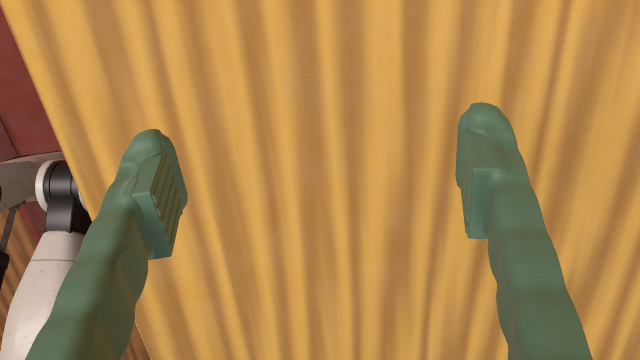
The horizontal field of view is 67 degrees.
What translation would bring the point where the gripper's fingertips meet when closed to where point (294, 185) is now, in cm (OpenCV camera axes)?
(-2.0, 1.3, 22.0)

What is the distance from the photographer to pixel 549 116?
14.12 inches

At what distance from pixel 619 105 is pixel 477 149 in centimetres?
27.5

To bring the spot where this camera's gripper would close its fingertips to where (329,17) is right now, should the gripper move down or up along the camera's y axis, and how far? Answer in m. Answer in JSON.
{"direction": "up", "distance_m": 0.102}

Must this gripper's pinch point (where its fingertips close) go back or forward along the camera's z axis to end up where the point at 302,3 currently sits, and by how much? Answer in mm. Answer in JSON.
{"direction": "forward", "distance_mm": 145}

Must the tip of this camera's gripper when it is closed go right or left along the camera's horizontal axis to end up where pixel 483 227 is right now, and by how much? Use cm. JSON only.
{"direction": "right", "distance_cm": 5.0}

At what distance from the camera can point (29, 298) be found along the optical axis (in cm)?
72.0

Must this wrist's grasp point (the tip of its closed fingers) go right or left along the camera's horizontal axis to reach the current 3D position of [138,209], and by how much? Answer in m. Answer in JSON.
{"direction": "left", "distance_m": 0.053}

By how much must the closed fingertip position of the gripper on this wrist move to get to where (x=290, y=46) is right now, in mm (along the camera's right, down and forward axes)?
(-19, -86, 161)

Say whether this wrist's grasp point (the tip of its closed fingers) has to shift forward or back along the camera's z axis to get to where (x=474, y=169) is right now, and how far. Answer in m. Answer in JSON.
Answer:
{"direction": "back", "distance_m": 0.042}

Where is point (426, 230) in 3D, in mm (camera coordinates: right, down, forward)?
(93, 44, 417)

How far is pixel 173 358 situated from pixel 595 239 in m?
0.43

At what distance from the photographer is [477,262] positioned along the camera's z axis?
434mm

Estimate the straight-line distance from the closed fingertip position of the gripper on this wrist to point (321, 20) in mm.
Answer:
181

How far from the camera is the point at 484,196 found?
13.9cm

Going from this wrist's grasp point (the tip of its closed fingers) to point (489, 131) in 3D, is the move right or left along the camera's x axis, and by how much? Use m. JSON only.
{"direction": "right", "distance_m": 0.055}

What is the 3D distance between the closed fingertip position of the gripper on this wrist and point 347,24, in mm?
182

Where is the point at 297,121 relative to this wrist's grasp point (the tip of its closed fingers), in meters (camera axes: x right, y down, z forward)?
(-0.016, -0.037, 0.190)

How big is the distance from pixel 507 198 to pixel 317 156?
265mm

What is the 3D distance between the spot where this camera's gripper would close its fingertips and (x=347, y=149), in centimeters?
20.3
